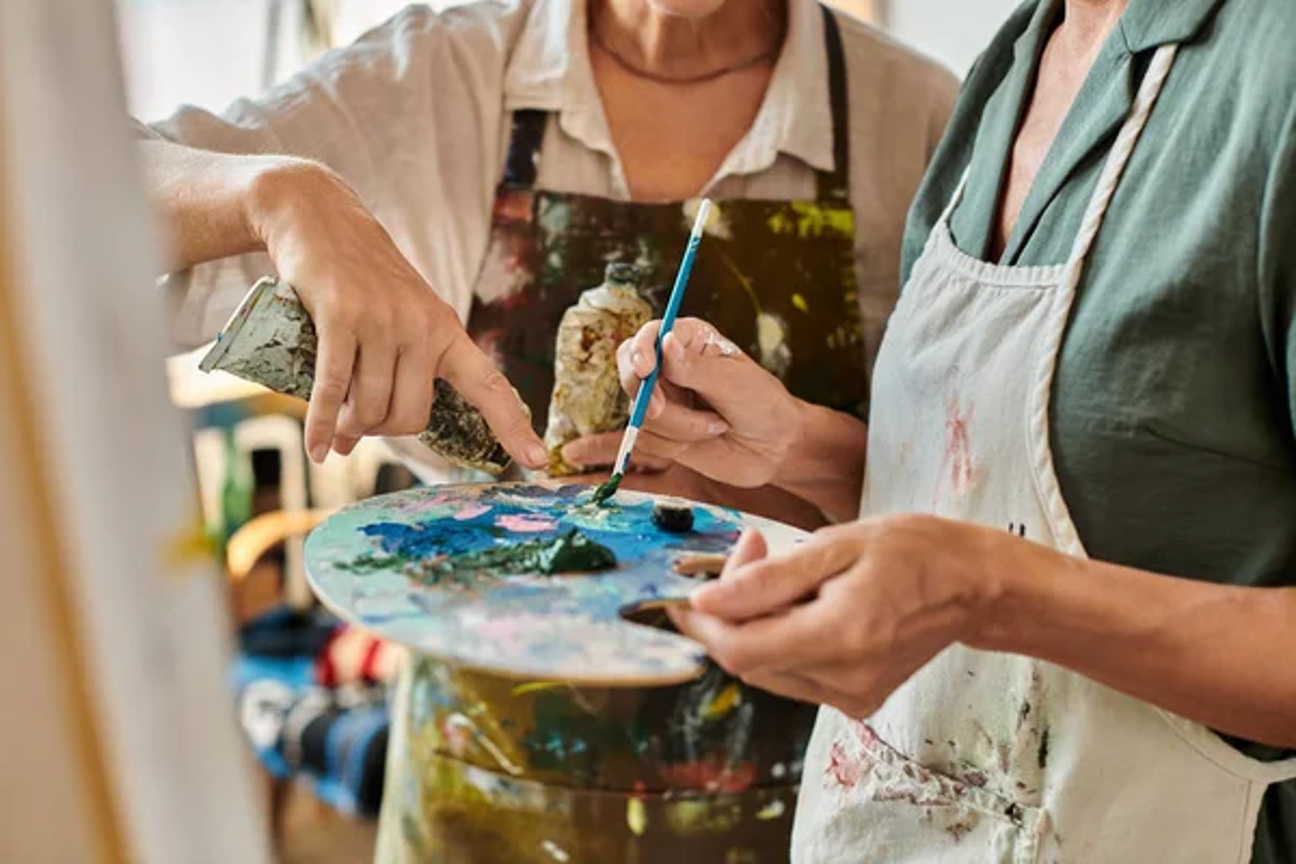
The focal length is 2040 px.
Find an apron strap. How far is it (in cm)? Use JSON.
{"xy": [1070, 297], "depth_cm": 114.2}
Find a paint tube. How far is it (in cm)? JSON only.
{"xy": [292, 372], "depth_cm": 121.9}
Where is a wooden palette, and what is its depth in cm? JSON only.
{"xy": [523, 601], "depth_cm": 107.4}
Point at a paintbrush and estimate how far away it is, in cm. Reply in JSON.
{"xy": [651, 379], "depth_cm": 129.1}
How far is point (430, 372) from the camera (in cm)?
122.4
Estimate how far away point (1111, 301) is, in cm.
111.7
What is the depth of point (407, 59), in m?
1.490
